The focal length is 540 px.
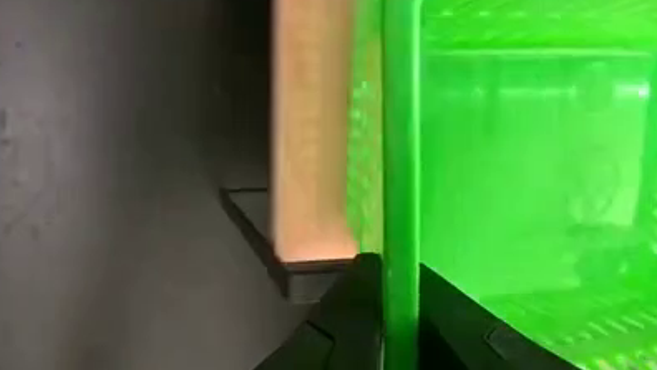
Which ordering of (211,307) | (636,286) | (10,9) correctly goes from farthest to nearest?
(211,307) > (10,9) > (636,286)

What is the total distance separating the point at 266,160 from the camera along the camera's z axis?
35.7 centimetres

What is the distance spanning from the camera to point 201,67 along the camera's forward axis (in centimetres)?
33.8

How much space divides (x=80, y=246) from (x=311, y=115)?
0.19 meters

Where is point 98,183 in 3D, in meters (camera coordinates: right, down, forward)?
(-0.137, -0.001, 0.327)

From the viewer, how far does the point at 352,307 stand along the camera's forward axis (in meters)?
0.08

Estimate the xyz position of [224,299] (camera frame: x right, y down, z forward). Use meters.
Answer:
(-0.068, 0.075, 0.359)

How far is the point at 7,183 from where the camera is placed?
0.31m

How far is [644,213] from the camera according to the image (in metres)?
0.25

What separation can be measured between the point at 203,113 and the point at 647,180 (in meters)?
0.25

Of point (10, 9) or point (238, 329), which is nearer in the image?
point (10, 9)

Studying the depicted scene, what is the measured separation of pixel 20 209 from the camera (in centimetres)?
31.5

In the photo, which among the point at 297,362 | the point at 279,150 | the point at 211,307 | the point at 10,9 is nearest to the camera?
the point at 297,362

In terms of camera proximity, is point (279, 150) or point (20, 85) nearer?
point (279, 150)

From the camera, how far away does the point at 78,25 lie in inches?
12.37

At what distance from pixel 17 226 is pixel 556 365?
0.33 meters

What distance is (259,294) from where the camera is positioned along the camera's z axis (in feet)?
1.20

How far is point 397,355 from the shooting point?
0.264 ft

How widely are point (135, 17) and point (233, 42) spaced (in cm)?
5.8

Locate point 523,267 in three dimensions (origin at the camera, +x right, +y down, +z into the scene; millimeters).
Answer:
(87, 37, 240)

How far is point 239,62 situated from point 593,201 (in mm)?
220

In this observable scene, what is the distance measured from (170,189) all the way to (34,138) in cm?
8.0
